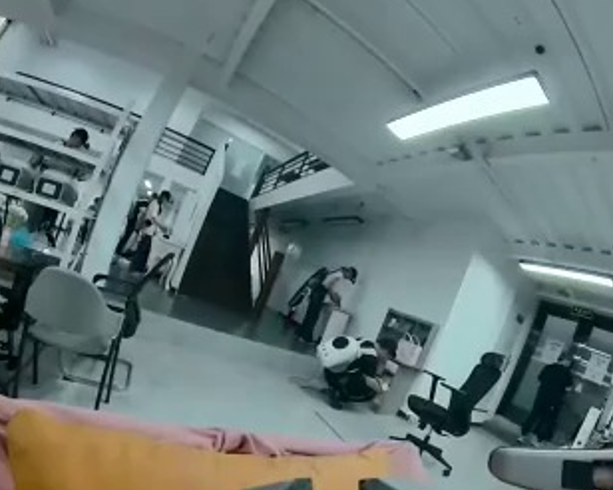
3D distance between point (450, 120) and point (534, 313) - 4262 millimetres
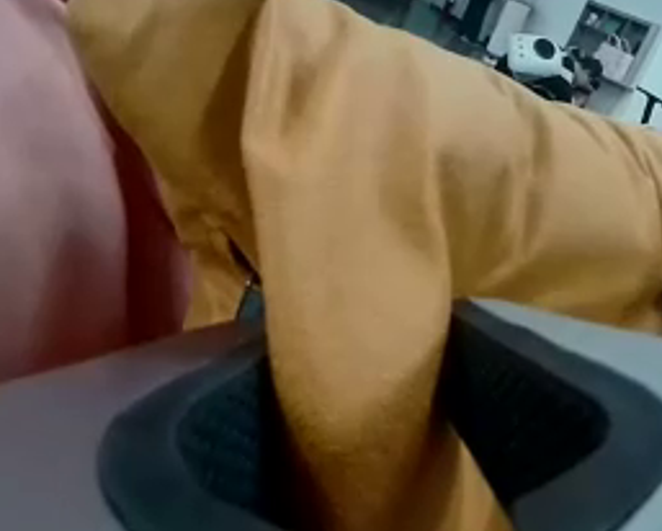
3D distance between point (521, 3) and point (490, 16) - 423 millimetres
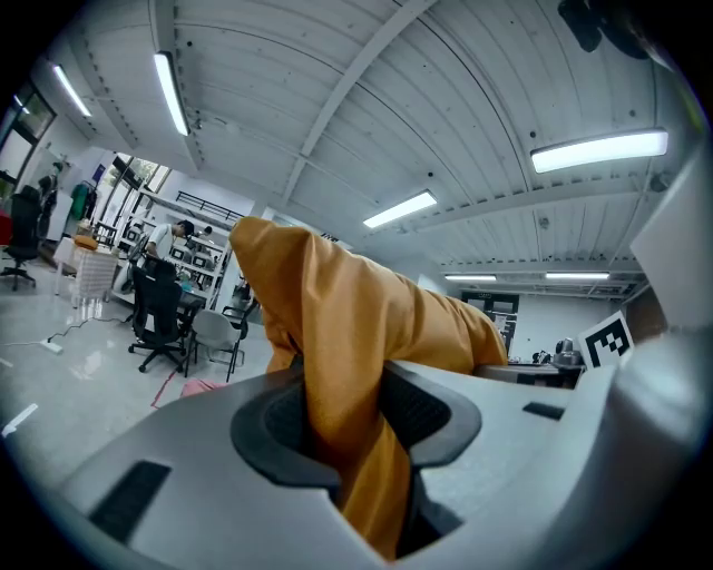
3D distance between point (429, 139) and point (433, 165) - 332 millimetres
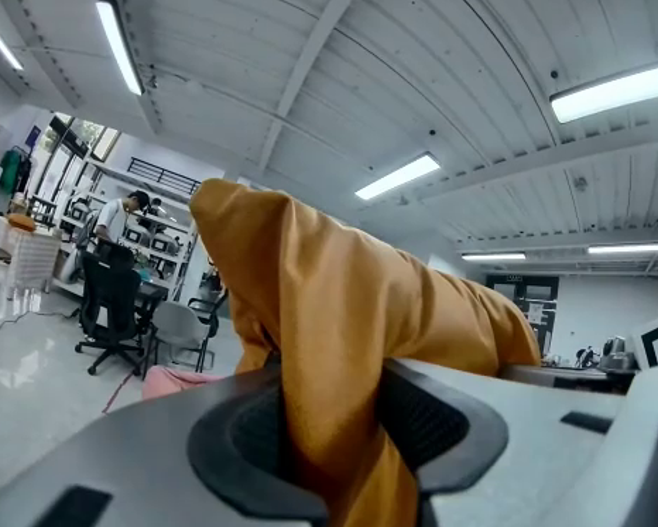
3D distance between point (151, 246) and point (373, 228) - 4002 millimetres
